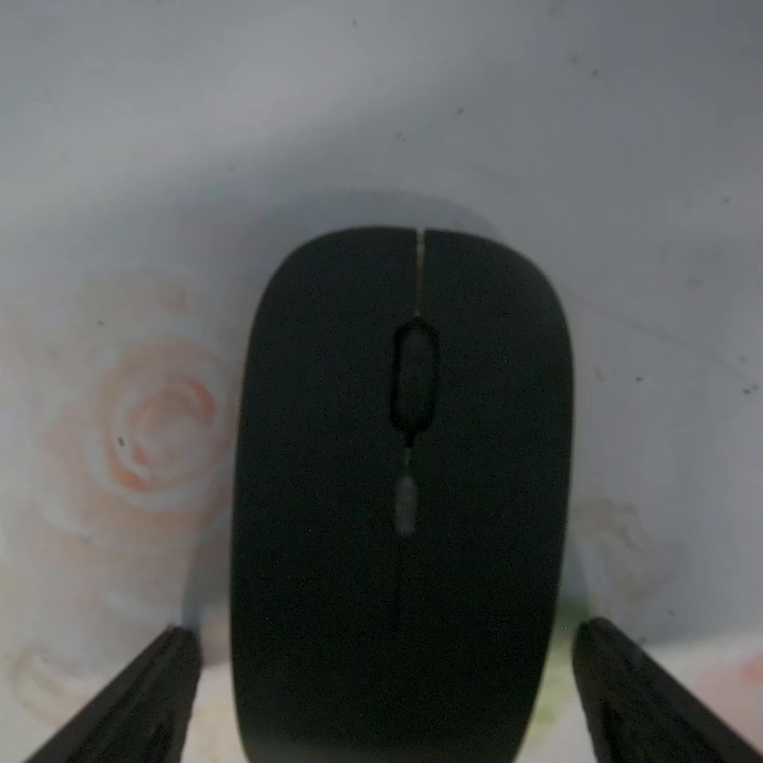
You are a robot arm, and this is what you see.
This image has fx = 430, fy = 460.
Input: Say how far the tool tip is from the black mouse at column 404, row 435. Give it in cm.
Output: Around 4.8 centimetres
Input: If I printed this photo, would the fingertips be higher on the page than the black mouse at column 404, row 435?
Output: No
